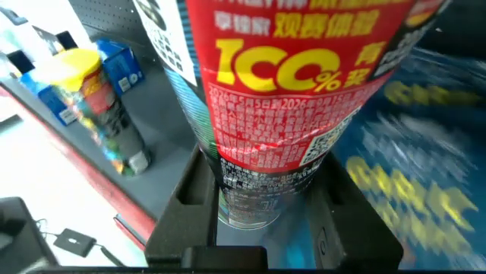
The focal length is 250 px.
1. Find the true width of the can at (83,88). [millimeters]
About 60 mm, judging by the image.
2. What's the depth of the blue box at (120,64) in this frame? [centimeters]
Estimated at 58.0 cm.
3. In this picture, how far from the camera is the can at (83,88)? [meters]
I'd estimate 0.300 m.
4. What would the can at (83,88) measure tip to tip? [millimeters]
Somewhere around 212 mm.
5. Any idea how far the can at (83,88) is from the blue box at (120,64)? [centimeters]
The distance is about 31.6 cm.
